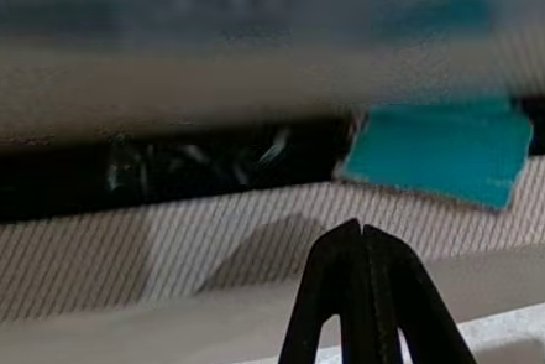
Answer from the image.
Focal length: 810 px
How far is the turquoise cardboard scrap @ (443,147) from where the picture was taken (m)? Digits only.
0.130
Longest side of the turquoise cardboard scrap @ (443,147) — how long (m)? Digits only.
0.027
